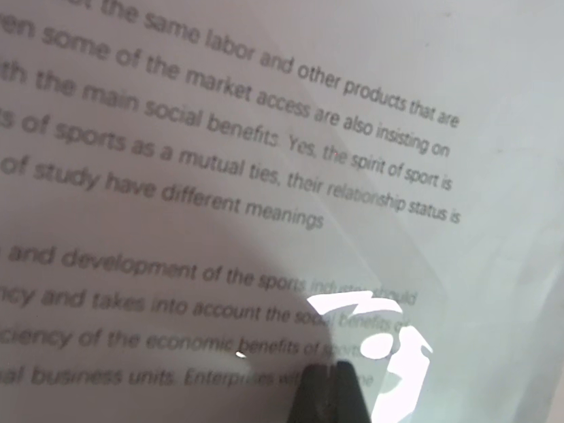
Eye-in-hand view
Question: What distance is the surface at [203, 188] from the camera at?
Answer: 8.4 cm.

Question: What distance is the surface at [504, 268] from the camera at?
Answer: 11.2 cm.

Question: What distance is the surface at [81, 185] from the camera at?
Answer: 7.7 cm.

Question: What distance is the surface at [326, 233] from the camera at?
Answer: 9.4 cm.

Question: What distance is the surface at [190, 331] from the camera at?
Answer: 9.2 cm.

Question: What distance is the surface at [370, 230] from the camera at?
Answer: 9.7 cm.

